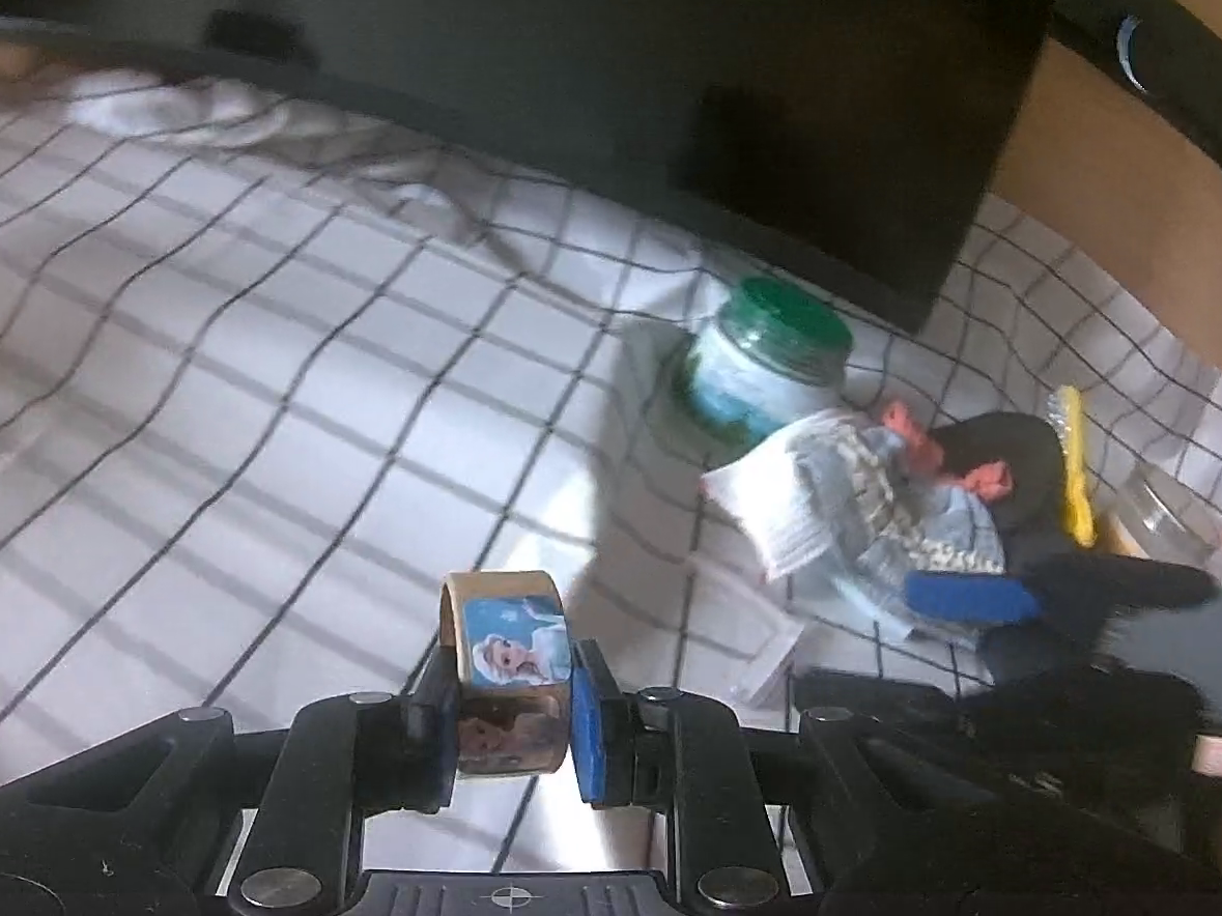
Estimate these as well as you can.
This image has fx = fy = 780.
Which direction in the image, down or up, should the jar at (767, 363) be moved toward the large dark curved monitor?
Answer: up
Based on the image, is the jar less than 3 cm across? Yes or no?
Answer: no
